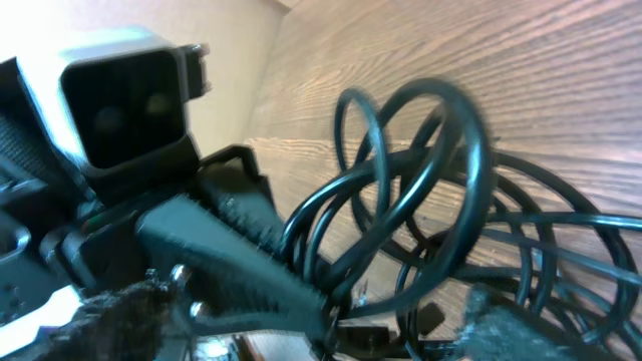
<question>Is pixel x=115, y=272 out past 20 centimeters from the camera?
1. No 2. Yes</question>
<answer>1</answer>
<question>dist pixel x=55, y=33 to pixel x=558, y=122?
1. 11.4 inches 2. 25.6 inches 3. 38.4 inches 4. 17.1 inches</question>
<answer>3</answer>
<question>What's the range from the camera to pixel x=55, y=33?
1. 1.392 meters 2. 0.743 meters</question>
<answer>2</answer>
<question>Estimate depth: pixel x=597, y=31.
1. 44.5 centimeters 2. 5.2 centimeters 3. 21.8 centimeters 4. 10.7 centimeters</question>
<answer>3</answer>
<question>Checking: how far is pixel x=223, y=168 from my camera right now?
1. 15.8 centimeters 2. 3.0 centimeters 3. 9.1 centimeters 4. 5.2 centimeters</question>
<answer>1</answer>
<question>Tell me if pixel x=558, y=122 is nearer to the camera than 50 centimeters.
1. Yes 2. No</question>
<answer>1</answer>
